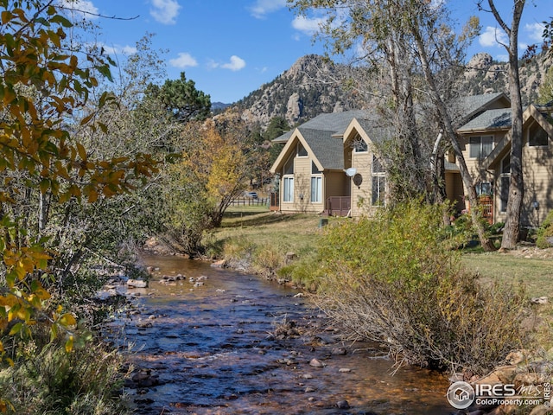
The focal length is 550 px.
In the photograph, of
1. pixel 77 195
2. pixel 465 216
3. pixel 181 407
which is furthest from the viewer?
pixel 465 216

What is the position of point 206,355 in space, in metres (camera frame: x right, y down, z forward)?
(-1.25, 2.67, 9.92)

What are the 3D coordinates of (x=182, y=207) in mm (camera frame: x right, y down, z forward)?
(-3774, -17, 22203)

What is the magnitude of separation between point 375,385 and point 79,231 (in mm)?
5005

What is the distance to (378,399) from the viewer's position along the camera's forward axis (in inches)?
312

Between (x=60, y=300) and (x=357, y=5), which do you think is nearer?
(x=60, y=300)

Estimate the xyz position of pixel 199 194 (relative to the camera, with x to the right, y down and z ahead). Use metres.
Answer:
(-3.38, -0.55, 24.08)

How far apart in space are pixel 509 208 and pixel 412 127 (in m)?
4.47

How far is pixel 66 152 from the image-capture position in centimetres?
283

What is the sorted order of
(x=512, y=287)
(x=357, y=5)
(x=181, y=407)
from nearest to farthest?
(x=181, y=407)
(x=512, y=287)
(x=357, y=5)

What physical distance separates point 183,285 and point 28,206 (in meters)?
10.1

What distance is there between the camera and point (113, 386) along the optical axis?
6.10 m

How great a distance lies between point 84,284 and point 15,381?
140 inches

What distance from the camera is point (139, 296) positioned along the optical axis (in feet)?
49.2

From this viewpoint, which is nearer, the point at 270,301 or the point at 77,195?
the point at 77,195

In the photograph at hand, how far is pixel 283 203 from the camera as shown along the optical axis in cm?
3650

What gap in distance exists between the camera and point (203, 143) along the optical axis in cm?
3416

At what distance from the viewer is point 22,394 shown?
5.22m

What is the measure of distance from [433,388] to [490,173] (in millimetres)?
20303

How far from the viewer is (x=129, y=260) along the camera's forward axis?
974 cm

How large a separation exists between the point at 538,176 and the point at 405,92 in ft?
28.9

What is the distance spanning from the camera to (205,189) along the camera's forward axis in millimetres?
28016

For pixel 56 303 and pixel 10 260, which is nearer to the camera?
pixel 10 260
